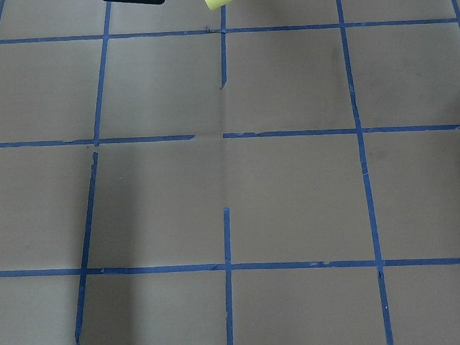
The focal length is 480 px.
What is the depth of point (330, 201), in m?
0.826
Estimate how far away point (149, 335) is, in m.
0.747
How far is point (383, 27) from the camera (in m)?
0.962
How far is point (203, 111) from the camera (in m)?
0.908
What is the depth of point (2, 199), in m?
0.859
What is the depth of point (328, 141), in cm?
86.5
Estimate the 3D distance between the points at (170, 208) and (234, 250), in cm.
13.2
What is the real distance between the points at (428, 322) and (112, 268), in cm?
50.9
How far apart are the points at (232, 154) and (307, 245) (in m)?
0.206
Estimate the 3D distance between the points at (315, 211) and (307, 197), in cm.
2.9
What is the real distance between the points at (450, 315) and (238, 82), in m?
0.538
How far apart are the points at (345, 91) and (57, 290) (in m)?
0.625
